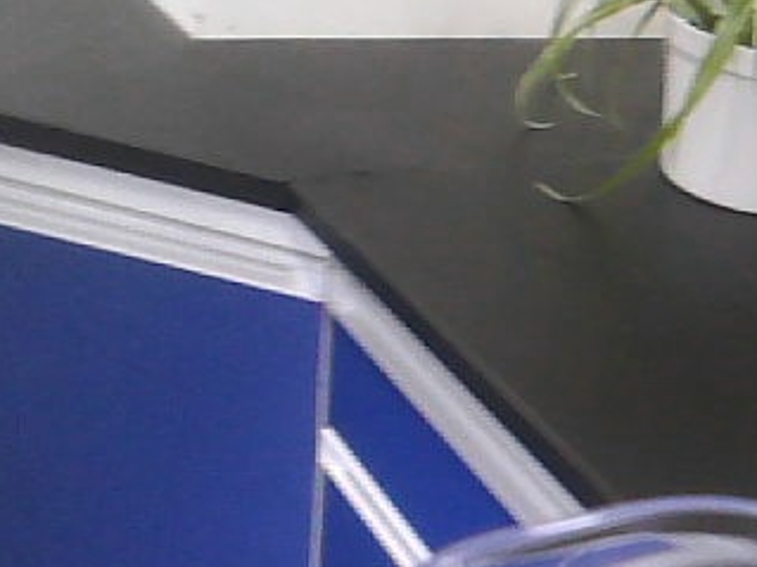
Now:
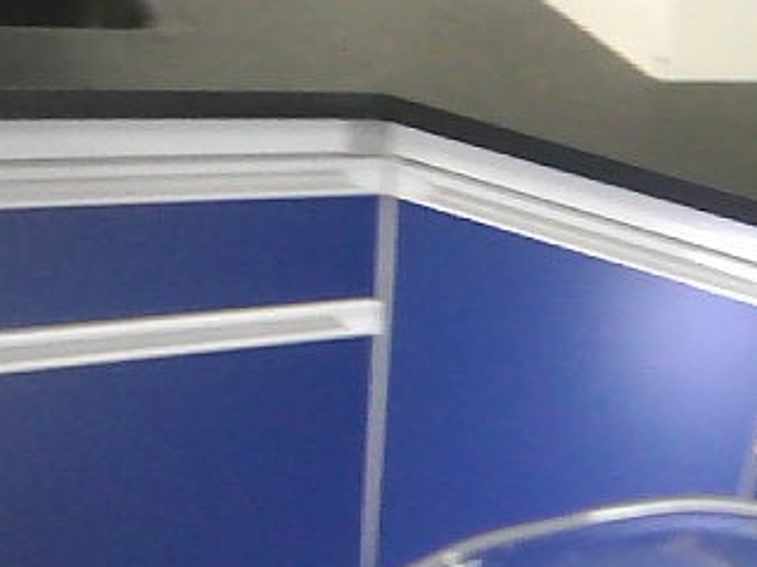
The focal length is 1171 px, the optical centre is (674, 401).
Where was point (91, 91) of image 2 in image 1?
out of view
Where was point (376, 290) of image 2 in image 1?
out of view
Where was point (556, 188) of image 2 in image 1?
[24, 168]
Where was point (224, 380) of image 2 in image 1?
out of view
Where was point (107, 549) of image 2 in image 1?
out of view
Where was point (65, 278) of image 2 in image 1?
out of view
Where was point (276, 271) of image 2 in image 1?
out of view
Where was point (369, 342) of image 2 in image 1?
out of view
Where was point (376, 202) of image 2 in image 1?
out of view
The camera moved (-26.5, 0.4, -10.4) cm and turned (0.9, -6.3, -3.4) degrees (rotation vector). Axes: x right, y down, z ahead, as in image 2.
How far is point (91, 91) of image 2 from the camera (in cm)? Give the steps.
In image 1: out of view, so can't triangulate
Depth by eye ≈ 88.9 cm
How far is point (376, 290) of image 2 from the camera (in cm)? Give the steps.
In image 1: out of view, so can't triangulate
Depth by eye ≈ 111.0 cm
